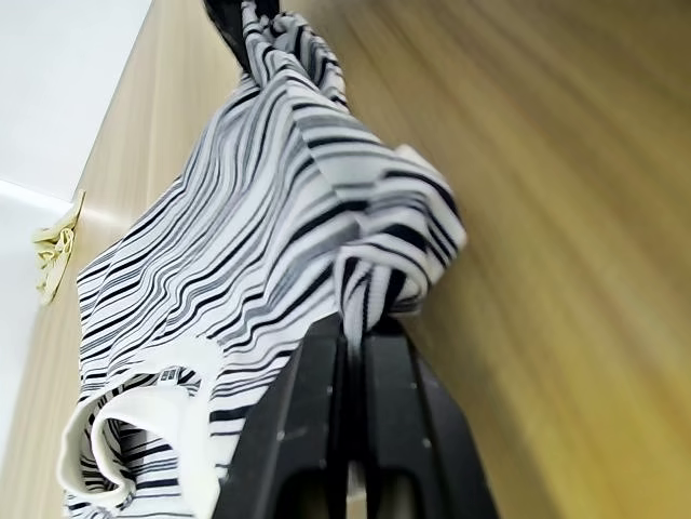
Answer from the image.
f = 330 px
Seen from the camera, which is farther off, pixel column 232, row 194 or pixel column 623, row 74?
Pixel column 232, row 194
How far does pixel column 216, row 134 lie from the point of view of this shot, in cm?
20.2 centimeters
What is the true 3D distance from pixel column 265, row 203 to pixel column 232, row 194, in cm?
4.0 centimeters
Is pixel column 654, row 448 more than 5 centimeters from where the picture was taken?
Yes
Is pixel column 610, row 301 nearer than 6 centimeters to the camera or not?
No
the camera and pixel column 611, row 150 less than 5.8 centimeters apart?
No
Compute the depth of pixel column 265, row 203 in camera coordinates. Give it in cm.
16.2 centimeters
